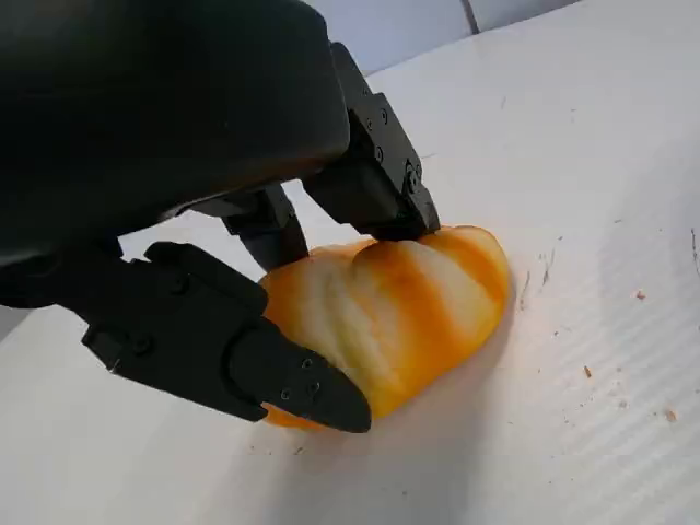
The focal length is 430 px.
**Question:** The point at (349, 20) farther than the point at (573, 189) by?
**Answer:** About 28.7 cm.

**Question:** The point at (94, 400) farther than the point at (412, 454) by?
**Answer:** About 13.0 cm.

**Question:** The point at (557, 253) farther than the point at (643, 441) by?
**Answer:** About 6.0 cm.

